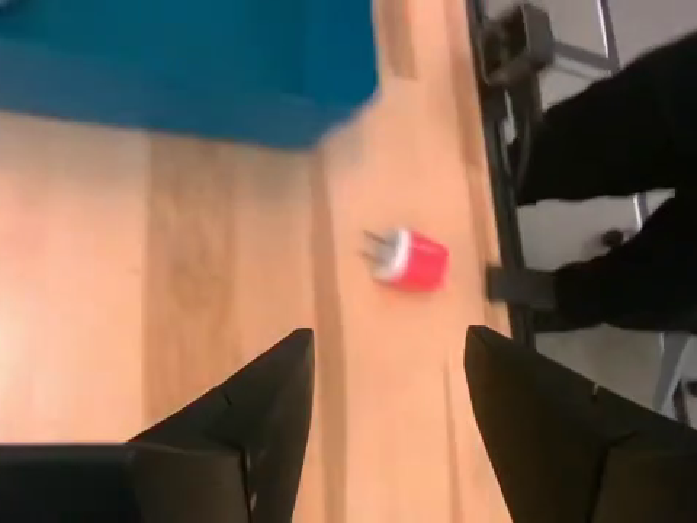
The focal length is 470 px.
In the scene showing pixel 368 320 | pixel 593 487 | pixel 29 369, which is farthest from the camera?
pixel 368 320

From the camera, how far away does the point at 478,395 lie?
0.096 m

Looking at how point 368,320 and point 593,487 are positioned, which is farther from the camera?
point 368,320

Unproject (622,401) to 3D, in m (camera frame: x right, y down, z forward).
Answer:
(0.040, 0.021, 0.068)

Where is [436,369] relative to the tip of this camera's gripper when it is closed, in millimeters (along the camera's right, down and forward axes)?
(46, 50, 194)

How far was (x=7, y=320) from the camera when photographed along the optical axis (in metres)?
0.214

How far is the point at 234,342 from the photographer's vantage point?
0.254m

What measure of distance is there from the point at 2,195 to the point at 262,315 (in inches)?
5.43

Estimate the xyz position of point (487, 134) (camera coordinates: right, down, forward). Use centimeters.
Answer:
(10.9, -10.0, 36.7)

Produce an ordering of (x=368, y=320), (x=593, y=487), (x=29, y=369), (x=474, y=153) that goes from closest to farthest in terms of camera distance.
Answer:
(x=593, y=487) → (x=29, y=369) → (x=368, y=320) → (x=474, y=153)

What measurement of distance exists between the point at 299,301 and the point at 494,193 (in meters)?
0.178

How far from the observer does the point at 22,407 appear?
209 mm

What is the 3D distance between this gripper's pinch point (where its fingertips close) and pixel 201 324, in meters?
0.166

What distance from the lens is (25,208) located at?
8.90 inches

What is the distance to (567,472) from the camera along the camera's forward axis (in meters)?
0.065

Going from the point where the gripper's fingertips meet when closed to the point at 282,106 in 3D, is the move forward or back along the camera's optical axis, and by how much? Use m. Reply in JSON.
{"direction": "forward", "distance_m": 0.122}

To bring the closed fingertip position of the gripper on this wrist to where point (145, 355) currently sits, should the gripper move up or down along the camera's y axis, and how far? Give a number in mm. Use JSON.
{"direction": "down", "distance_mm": 27}

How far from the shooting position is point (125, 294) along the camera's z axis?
237mm

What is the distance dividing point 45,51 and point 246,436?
194 millimetres

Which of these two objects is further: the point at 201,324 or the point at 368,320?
the point at 368,320

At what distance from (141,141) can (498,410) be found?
23.9 centimetres

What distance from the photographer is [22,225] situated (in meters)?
0.224

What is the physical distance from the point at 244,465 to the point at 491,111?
0.367 meters

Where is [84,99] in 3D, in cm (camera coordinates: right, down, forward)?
(-12.4, -7.6, 22.1)

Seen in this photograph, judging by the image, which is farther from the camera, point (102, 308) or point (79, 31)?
point (79, 31)

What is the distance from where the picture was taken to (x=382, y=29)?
346mm

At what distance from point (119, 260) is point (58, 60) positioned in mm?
95
